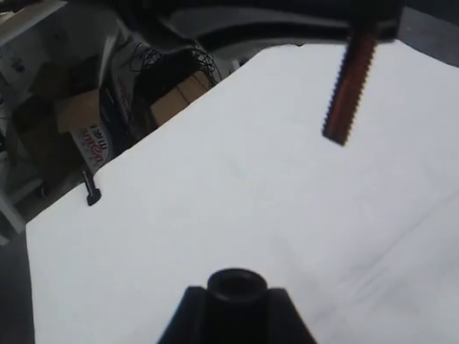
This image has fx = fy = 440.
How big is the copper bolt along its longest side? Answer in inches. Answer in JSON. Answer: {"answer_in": 1.1}
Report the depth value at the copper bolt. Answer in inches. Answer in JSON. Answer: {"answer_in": 4.3}
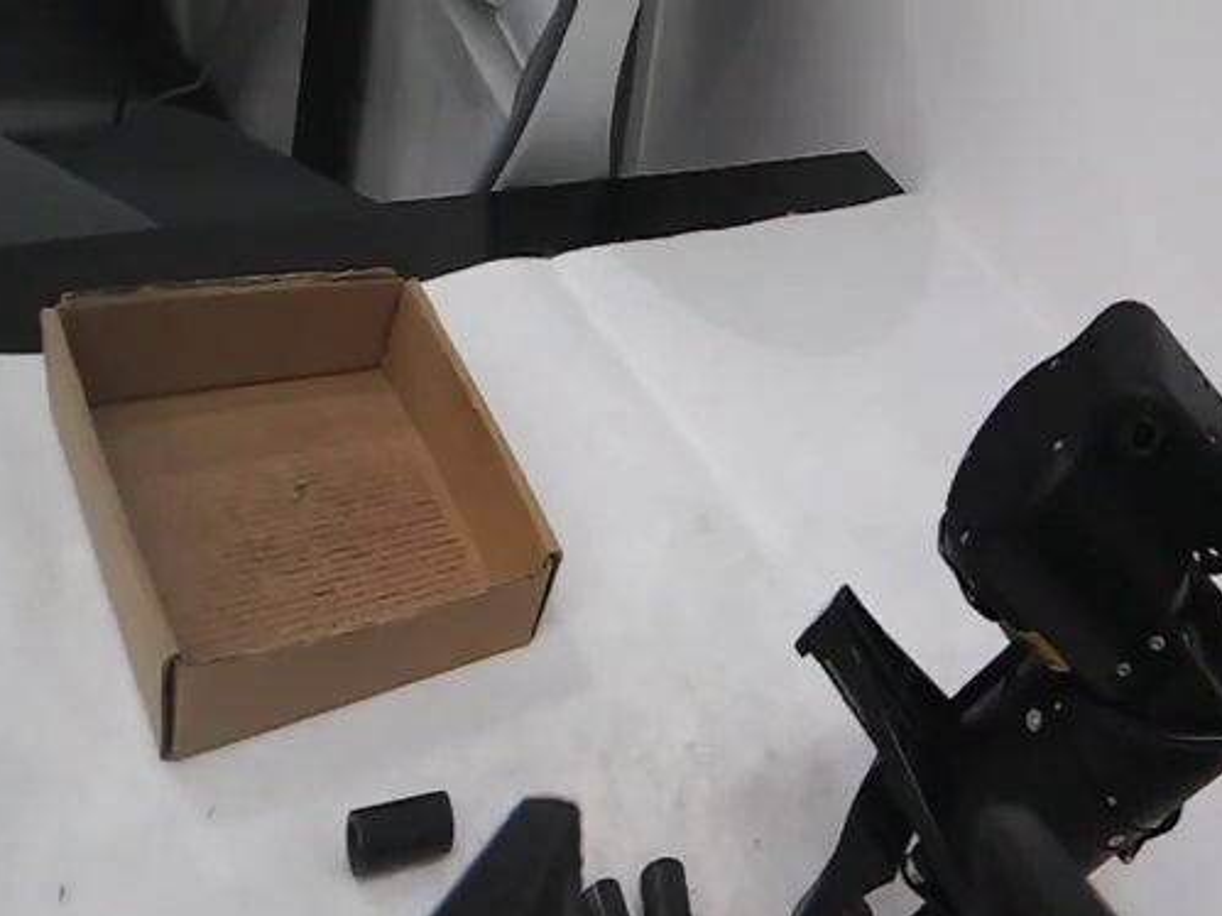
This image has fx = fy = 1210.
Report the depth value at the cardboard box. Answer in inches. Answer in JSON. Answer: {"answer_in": 16.3}
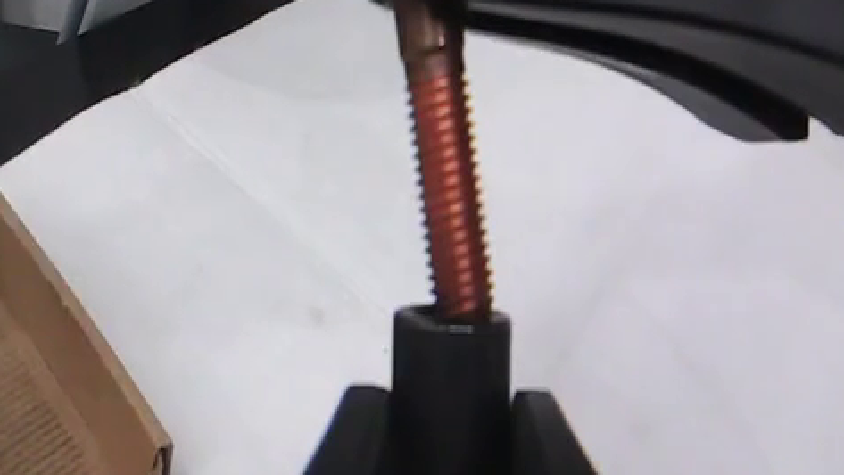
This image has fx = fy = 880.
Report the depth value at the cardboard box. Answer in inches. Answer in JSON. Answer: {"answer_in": 12.0}
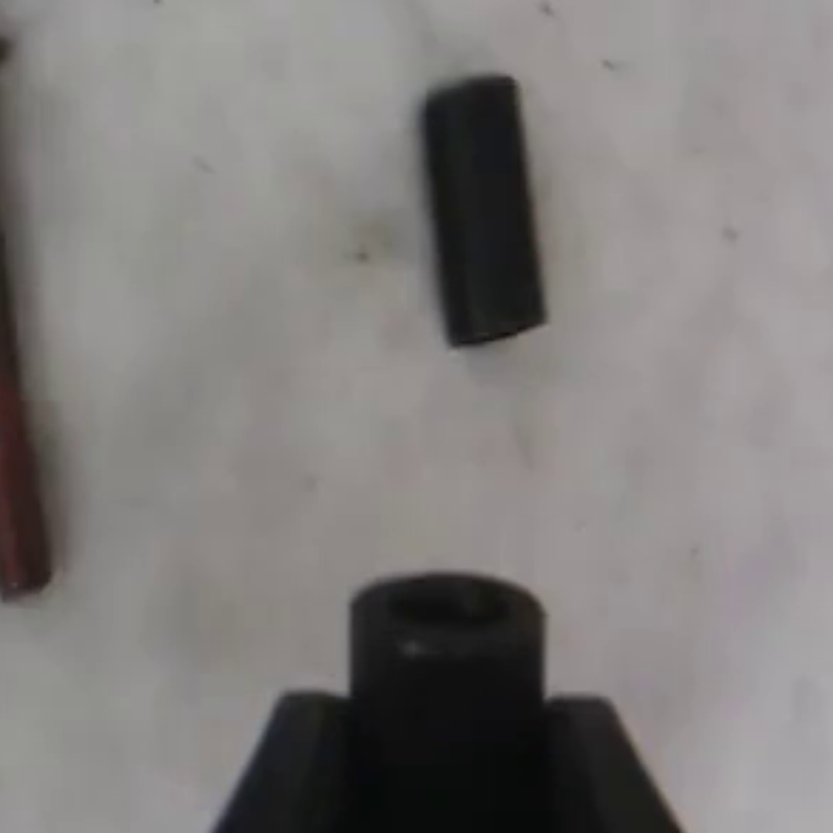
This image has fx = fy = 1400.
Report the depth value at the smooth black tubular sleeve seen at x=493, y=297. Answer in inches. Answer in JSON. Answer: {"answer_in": 9.0}
